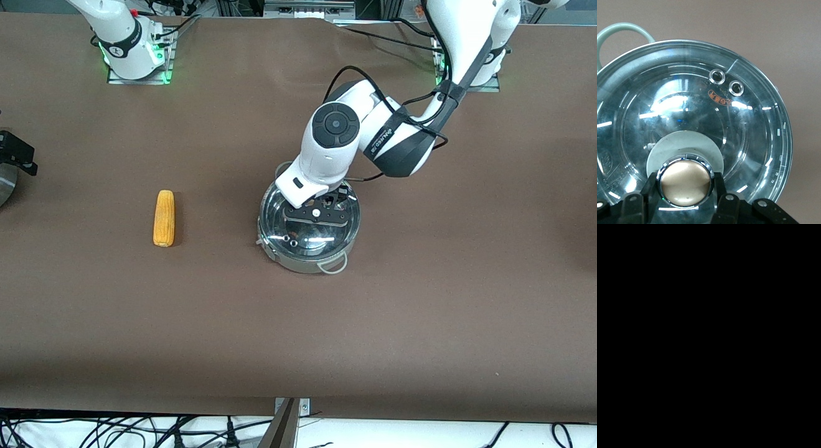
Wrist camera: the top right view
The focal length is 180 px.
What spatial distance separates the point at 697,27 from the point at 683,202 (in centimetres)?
27.2

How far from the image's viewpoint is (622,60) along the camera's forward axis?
0.562 feet

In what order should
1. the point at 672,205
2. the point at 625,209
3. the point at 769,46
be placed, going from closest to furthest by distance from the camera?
the point at 625,209 → the point at 672,205 → the point at 769,46

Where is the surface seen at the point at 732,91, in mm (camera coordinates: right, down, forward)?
(25, -22, 201)

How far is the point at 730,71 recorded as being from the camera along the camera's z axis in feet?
0.635

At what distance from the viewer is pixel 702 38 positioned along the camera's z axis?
311 mm

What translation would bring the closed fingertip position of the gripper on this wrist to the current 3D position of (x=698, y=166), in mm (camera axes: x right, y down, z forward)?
(13, -21, -22)

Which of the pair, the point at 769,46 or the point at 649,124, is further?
the point at 769,46

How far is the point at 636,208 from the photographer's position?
9.9 cm

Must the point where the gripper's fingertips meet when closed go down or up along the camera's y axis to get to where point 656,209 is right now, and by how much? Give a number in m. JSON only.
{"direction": "down", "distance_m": 0.040}

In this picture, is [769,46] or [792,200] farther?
[792,200]

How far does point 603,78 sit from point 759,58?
10.18 inches

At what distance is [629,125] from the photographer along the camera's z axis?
196 millimetres

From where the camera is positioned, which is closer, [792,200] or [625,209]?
[625,209]

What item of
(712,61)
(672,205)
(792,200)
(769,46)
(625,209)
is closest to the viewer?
(625,209)

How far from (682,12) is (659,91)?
179 mm

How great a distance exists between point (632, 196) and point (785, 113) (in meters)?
0.173

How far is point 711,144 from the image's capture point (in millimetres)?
169

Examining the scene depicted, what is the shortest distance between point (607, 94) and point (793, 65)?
313 mm

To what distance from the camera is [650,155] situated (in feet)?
0.527

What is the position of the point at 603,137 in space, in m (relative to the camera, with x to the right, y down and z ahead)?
(-0.116, 0.028, 0.190)

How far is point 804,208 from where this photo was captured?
38.9cm

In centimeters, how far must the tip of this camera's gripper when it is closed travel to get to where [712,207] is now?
5.5

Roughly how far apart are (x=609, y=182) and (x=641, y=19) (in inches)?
9.91

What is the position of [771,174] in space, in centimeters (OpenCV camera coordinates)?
(7.2, 7.3, 21.2)

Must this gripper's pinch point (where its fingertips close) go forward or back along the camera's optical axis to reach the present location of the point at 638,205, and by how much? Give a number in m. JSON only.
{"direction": "back", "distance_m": 0.059}

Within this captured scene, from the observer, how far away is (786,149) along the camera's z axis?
21.0 centimetres
